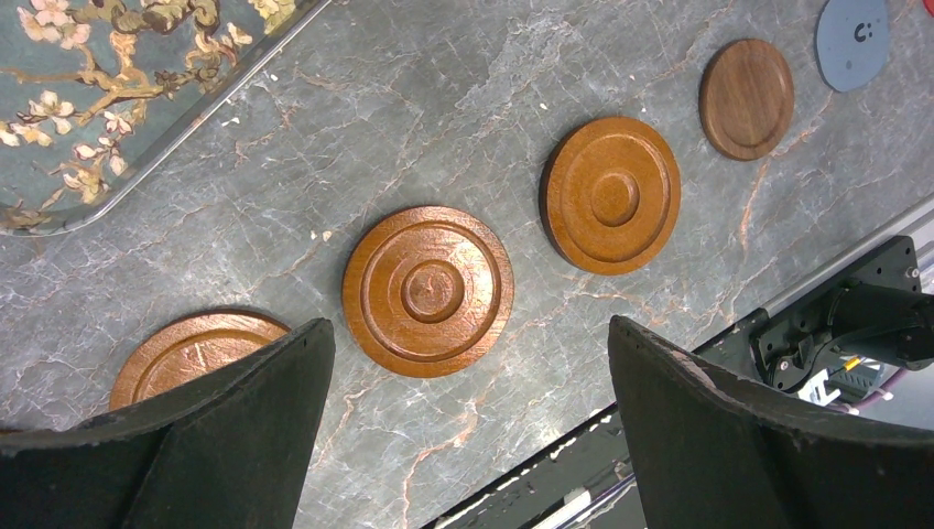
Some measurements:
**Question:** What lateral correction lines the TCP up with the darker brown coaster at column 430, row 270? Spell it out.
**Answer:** Left: twenty-five millimetres

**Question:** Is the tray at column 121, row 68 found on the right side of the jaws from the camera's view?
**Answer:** No

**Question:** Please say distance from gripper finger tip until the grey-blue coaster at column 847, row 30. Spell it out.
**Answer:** Four hundred forty-four millimetres

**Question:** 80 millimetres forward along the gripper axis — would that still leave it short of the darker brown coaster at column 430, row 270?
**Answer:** Yes

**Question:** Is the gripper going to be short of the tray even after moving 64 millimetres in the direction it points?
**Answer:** Yes

